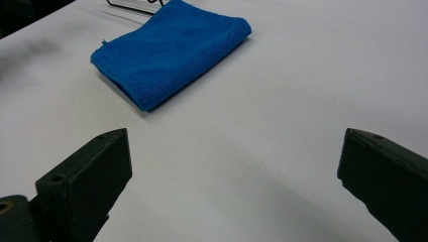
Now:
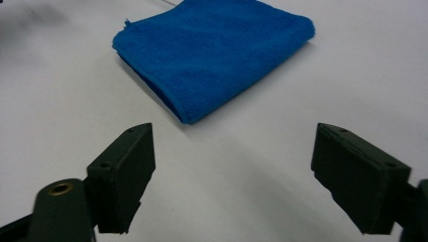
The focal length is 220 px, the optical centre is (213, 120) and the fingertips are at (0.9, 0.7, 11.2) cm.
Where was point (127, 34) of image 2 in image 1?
[102, 51]
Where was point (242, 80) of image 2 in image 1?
[188, 71]
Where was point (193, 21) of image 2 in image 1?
[156, 34]
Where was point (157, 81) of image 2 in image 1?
[120, 80]
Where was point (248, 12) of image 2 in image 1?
[200, 21]
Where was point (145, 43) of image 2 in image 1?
[117, 56]
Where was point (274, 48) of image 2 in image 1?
[213, 44]
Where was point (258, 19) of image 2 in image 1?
[207, 25]
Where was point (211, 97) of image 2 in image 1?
[160, 86]
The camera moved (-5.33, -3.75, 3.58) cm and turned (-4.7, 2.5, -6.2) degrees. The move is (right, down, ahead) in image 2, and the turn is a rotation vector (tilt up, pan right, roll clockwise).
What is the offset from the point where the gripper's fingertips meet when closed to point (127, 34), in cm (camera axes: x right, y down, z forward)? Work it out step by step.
Match in image 1: (102, 51)
Lens distortion: small
Corrected for the turn = (102, 51) rotated by (4.7, -2.5, 6.2) degrees = (95, 16)
Parallax in x = 95 - 127 = -32 px
Pixels from centre = 95 - 213 = -118 px
Depth = (focal length * move right - pixels from centre * move ahead) / parallax = (220 * (-5.33) - (-118) * 3.58) / (-32) = (-1172.6 - (-422.44)) / (-32) = -750.16 / (-32) = 23.4 cm
Right of the camera = (x - centre x) * depth / focal length = (127 - 213) * 23.4 / 220 = -9.1 cm
Down from the camera = (y - centre y) * depth / focal length = (34 - 120) * 23.4 / 220 = -9.1 cm
Offset = (right, down, depth) - fingertips = (-9.1, -9.1, 23.4) - (0.9, 0.7, 11.2) = (-10.0, -9.8, 12.2) cm
Between the fingers? no
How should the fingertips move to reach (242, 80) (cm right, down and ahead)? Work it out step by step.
Match in image 1: (188, 71)
Lens distortion: small
Corrected for the turn = (188, 71) rotated by (4.7, -2.5, 6.2) degrees = (184, 48)
Parallax in x = 184 - 242 = -58 px
Pixels from centre = 184 - 213 = -29 px
Depth = (focal length * move right - pixels from centre * move ahead) / parallax = (220 * (-5.33) - (-29) * 3.58) / (-58) = (-1172.6 - (-103.82)) / (-58) = -1068.78 / (-58) = 18.4 cm
Right of the camera = (x - centre x) * depth / focal length = (242 - 213) * 18.4 / 220 = 2.4 cm
Down from the camera = (y - centre y) * depth / focal length = (80 - 120) * 18.4 / 220 = -3.3 cm
Offset = (right, down, depth) - fingertips = (2.4, -3.3, 18.4) - (0.9, 0.7, 11.2) = (1.5, -4.0, 7.2) cm
Between the fingers? no
